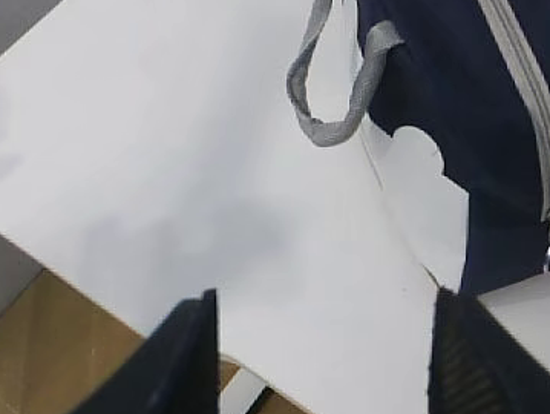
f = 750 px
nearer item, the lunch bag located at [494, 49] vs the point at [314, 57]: the lunch bag located at [494, 49]
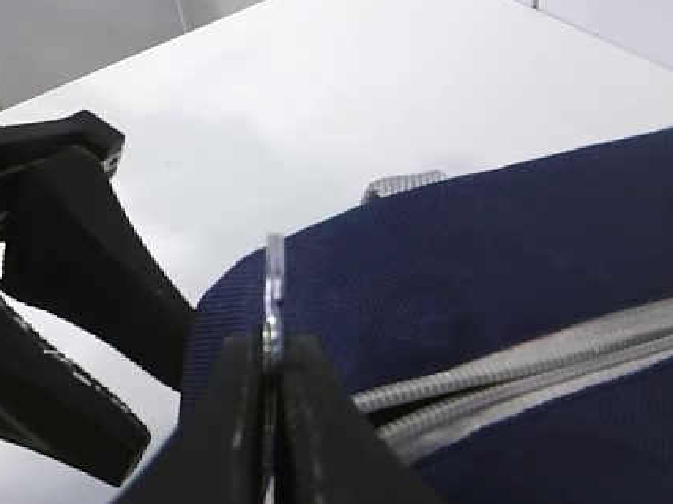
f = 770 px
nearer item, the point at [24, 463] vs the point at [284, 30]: the point at [24, 463]
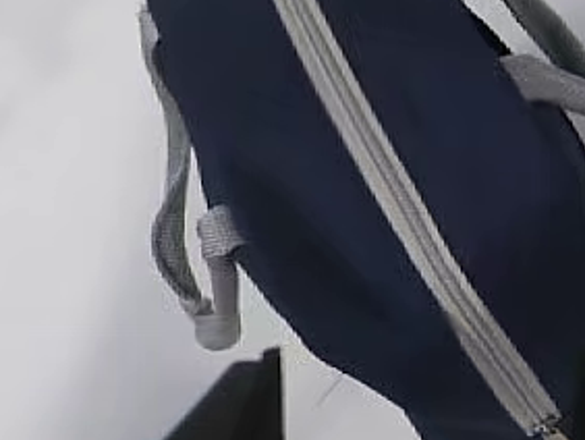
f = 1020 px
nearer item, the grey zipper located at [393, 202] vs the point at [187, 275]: the grey zipper located at [393, 202]
